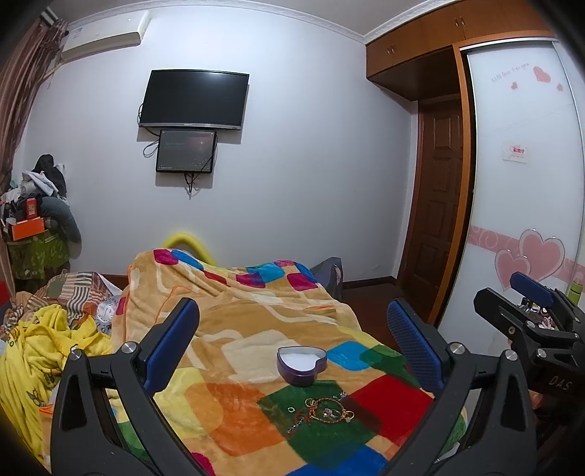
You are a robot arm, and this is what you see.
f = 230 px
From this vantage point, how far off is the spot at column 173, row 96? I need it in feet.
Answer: 3.7ft
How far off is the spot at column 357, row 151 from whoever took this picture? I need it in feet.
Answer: 5.9ft
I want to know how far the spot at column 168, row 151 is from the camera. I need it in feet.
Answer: 4.0ft
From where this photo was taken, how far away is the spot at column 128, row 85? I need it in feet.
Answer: 3.3ft
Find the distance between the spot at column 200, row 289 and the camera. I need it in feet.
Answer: 2.3ft
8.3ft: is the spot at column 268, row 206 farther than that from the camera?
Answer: No
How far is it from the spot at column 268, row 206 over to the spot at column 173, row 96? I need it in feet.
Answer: 3.5ft
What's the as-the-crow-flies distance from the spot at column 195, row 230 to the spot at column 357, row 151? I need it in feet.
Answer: 4.8ft
